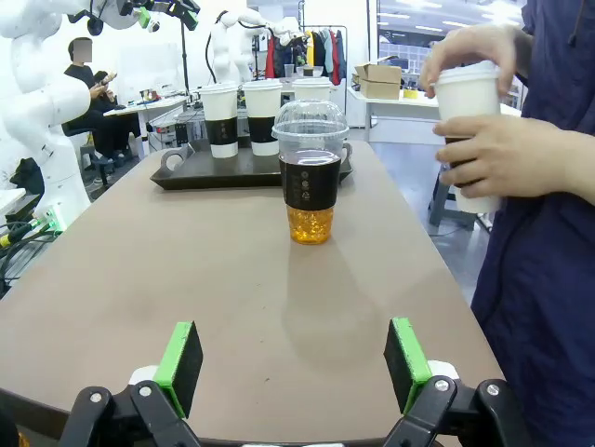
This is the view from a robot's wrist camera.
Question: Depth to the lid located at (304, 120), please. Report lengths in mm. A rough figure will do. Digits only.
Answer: 354

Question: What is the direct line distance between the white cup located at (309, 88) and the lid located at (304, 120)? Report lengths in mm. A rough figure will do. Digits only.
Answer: 276

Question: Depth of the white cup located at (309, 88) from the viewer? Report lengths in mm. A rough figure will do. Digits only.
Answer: 588

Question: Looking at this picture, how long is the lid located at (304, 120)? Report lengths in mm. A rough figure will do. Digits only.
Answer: 80

